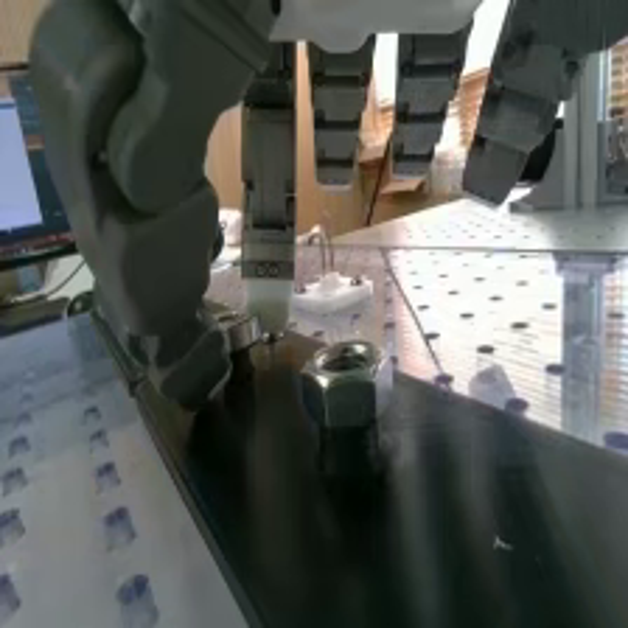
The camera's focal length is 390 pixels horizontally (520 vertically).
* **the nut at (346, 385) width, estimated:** 0.8 inches
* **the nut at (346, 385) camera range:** 3.1 inches
